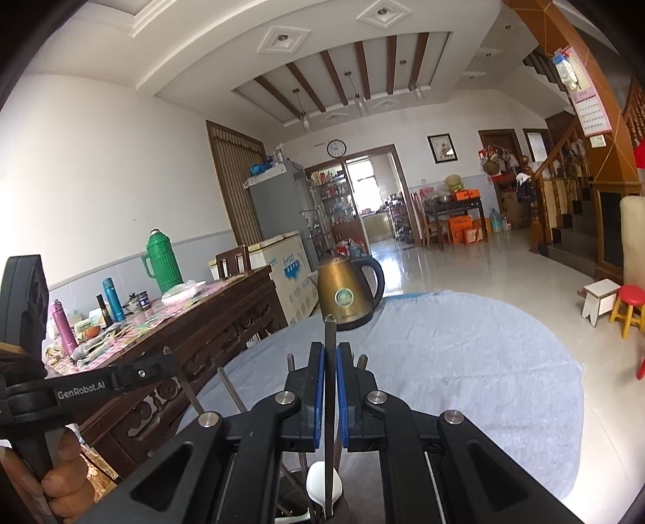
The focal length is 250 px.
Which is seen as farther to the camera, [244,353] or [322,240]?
[322,240]

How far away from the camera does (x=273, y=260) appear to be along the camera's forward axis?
86.33 inches

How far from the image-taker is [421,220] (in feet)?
14.25

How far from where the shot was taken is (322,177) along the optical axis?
4530mm

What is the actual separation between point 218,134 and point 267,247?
1995 mm

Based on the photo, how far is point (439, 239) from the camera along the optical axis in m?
4.05

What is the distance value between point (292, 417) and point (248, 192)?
11.700 ft

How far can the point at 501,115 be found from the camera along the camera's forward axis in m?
3.23

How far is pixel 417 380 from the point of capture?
43.0 centimetres

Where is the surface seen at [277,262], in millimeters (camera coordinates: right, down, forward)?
(-458, -189, 2264)

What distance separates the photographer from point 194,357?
1.947ft

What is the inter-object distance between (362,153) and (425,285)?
3081 mm

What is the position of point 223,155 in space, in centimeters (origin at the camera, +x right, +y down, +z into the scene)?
(-135.9, -167.2, 273.8)

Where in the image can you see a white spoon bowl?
(320, 486)

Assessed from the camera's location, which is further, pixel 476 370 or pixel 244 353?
pixel 244 353

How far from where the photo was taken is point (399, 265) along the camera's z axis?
3.57 m

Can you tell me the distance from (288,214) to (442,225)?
2.77 metres

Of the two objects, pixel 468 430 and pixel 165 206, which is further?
pixel 165 206
